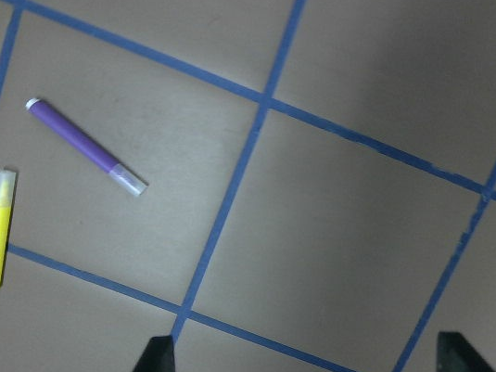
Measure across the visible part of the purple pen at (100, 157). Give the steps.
Actual span ≈ 13.4 cm
Opposite edges: (30, 100), (142, 191)
Apparent span = √((142 − 30)² + (191 − 100)²) = 144 px
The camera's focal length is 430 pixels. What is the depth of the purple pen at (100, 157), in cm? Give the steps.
Distance = focal length × actual span / apparent span = 430 × 13.4 / 144 = 40.0 cm
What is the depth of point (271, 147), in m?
0.426
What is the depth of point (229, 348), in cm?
46.9
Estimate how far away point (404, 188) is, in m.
0.435
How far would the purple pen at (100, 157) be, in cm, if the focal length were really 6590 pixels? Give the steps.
Distance = focal length × actual span / apparent span = 6590 × 13.4 / 144 = 613.2 cm
